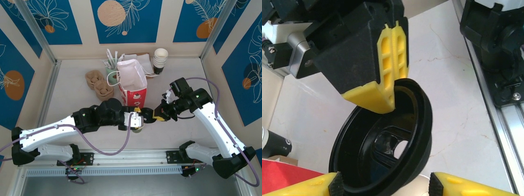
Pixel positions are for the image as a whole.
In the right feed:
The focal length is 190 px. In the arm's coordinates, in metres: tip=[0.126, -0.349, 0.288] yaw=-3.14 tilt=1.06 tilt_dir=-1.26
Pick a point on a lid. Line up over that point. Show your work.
Lid: at (382, 141)
Spot straight below the gripper: (392, 184)
Error right in the picture ~ -0.023 m
Error up in the picture ~ 0.039 m
Picture right, in the arm's axes = (cos(yaw), sin(yaw)) = (cos(-3.14), sin(-3.14)) = (-1.000, -0.002)
Picture up, in the arm's axes = (-sin(yaw), cos(yaw)) = (0.002, -1.000)
Move = error right * picture right + error up * picture up = -0.023 * (-1.000, -0.002) + 0.039 * (0.002, -1.000) = (0.023, -0.039) m
Goal = tip + move = (0.126, -0.349) + (0.023, -0.039) = (0.149, -0.388) m
Distance to move = sqrt(0.023**2 + (-0.039)**2) = 0.045 m
Lined up already (within 0.02 m)? 0.045 >= 0.02, so no
